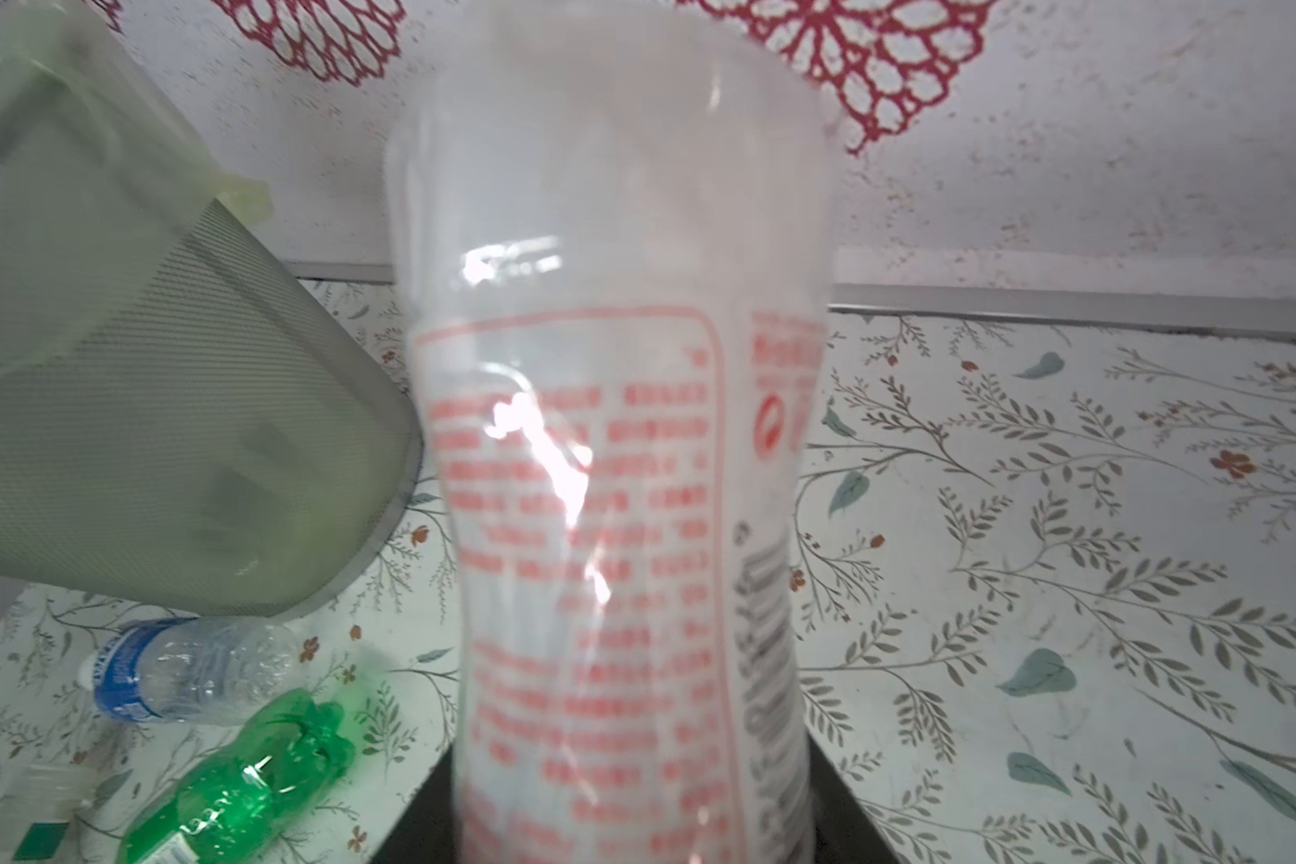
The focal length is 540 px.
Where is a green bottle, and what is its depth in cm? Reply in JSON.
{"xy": [261, 783], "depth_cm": 30.5}
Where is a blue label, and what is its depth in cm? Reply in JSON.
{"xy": [118, 697], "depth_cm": 35.7}
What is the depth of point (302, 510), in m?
0.361
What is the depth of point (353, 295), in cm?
61.3
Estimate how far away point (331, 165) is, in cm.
53.9
